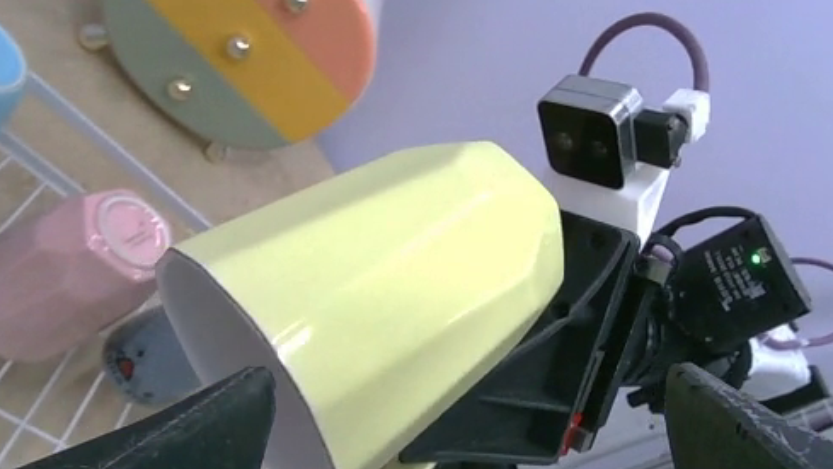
- Which of the two, the rack seen at (16,411) or the pink cup seen at (65,272), is closer to the gripper's fingertips right now?
- The pink cup
- gripper stays still: does the cream-yellow cup seen at (380,287) need to go right to line up with it? True or false?
- True
- The cream-yellow cup seen at (380,287) is fixed in place. Closer to the camera or farther from it: which way does the rack seen at (16,411) have to go to reach it?
- Closer
- To get to the cream-yellow cup seen at (380,287), what vertical direction in the photo does the rack seen at (16,411) need to move in?
- Up
